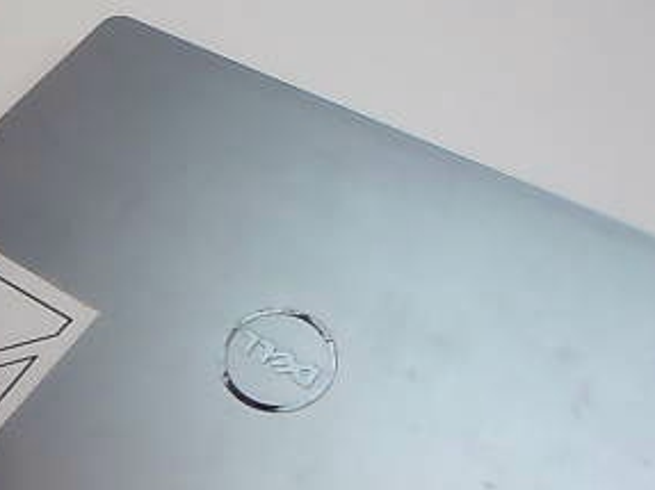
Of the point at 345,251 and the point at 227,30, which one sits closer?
the point at 345,251

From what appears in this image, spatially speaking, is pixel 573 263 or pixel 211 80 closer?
pixel 573 263

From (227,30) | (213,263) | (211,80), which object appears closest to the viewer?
(213,263)

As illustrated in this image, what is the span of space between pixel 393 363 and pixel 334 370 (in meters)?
0.020

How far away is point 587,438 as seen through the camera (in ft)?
1.130

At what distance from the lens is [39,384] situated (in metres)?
0.351

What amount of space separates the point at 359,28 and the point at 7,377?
0.234 m

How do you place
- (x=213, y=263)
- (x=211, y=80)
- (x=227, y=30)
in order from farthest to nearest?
1. (x=227, y=30)
2. (x=211, y=80)
3. (x=213, y=263)

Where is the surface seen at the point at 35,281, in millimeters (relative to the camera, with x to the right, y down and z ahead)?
(-108, 14, 375)

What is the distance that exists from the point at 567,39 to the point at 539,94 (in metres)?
0.038

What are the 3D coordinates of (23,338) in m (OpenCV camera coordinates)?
(-0.108, 0.034, 0.361)

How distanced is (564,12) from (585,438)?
224 mm

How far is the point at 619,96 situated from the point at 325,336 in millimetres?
182

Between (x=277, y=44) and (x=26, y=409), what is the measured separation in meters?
0.214

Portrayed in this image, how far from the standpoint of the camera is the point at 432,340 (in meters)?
0.364

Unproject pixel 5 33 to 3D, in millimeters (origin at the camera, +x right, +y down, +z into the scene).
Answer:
(-155, -103, 485)

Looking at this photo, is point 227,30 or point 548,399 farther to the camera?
point 227,30

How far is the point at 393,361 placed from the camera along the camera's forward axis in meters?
0.359

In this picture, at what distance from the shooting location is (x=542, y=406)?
1.150 feet

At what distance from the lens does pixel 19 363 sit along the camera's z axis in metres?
0.355

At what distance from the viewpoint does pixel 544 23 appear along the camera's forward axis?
19.11 inches

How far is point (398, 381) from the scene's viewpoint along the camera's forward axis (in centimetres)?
35.4

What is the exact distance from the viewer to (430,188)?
40.3cm
